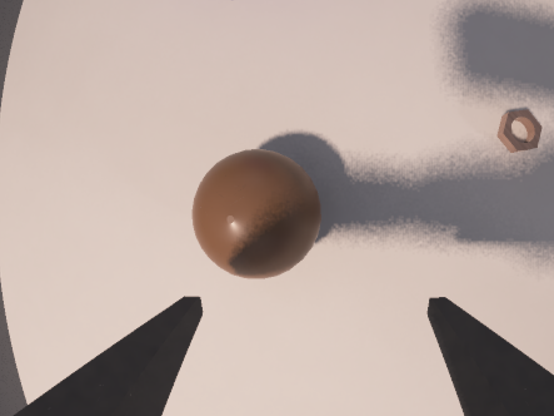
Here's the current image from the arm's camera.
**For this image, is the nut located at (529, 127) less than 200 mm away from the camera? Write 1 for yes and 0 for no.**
1

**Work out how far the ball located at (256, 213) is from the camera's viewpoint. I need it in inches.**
5.1 in

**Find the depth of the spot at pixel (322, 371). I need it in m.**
0.183 m

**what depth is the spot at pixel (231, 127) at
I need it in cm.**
19.0 cm

